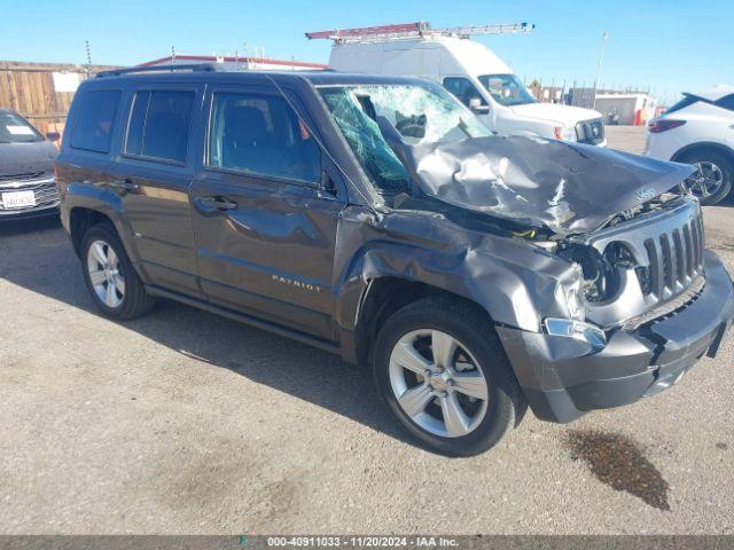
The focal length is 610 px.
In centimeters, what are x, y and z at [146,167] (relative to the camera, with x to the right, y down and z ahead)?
(-152, -74, 420)

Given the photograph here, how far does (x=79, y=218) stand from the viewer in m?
5.05

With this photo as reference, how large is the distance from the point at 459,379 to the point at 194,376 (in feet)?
6.16

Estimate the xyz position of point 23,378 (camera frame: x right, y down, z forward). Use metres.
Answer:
(-2.23, 0.67, 3.95)

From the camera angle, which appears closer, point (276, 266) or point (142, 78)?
point (276, 266)

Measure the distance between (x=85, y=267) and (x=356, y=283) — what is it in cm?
301

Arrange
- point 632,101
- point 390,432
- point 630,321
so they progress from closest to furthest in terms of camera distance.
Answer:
point 630,321 → point 390,432 → point 632,101

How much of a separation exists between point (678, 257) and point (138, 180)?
3420 millimetres

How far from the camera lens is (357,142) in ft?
11.0

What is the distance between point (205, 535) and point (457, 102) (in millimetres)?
3320

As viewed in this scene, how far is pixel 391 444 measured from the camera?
3217 millimetres

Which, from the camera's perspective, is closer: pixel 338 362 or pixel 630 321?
pixel 630 321

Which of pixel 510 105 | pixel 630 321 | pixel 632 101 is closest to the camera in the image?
pixel 630 321

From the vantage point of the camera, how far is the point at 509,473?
296cm

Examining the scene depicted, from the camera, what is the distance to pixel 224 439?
326 centimetres

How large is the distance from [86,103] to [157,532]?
3.57m

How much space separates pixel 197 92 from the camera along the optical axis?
3914 mm

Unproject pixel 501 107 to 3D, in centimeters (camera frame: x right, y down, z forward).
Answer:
(233, -290, 1052)

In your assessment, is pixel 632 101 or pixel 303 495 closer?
pixel 303 495

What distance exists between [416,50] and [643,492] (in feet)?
33.2

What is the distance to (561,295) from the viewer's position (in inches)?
102

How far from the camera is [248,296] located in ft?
12.4

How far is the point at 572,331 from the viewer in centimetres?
260
